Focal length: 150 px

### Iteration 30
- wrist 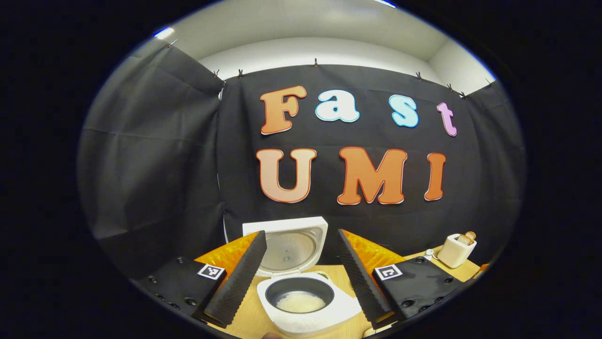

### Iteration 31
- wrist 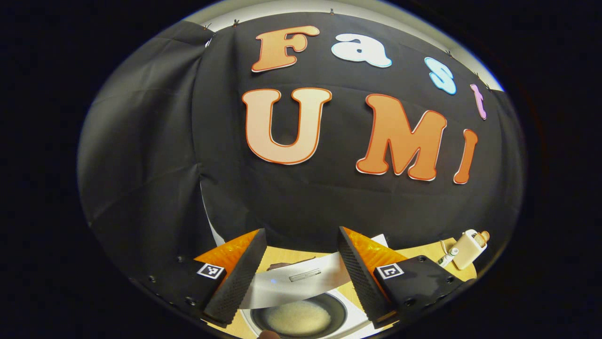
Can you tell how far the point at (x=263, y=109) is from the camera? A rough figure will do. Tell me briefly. Roughly 0.51 metres.
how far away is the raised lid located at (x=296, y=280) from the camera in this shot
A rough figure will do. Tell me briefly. Looks like 0.11 metres.
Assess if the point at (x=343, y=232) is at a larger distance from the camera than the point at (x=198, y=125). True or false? false
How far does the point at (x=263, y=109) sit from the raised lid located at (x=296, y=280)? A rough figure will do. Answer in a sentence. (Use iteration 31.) The distance is about 0.57 metres.
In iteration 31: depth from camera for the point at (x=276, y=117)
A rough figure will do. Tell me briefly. About 0.51 metres from the camera.
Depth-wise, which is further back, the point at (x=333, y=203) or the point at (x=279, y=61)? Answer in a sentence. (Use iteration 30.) The point at (x=279, y=61) is deeper.
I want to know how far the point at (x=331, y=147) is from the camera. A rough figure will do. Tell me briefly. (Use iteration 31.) Depth: 0.50 metres.
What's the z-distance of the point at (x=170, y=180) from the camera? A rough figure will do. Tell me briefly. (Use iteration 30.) Approximately 0.52 metres.
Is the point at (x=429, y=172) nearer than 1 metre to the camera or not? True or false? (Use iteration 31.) true
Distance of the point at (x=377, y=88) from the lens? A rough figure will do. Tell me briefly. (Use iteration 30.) Maybe 0.69 metres.
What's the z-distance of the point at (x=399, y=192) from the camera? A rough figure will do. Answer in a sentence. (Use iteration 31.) It's roughly 0.49 metres from the lens.
